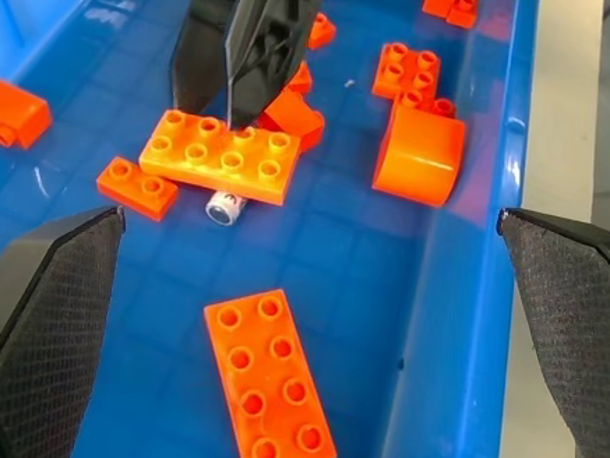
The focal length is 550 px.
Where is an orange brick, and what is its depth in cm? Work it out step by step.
Pixel: (279, 422)
Edge pixels: (225, 397), (308, 372)
Size in the image = sqrt((308 - 225)^2 + (397 - 372)^2) = 87 px
True size ≈ 2.9 cm
Depth = focal length * true size / size in the image = 550 * 2.9 / 87 = 18.3 cm
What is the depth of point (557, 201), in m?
0.230
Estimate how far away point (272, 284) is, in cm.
21.8
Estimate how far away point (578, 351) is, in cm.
7.7
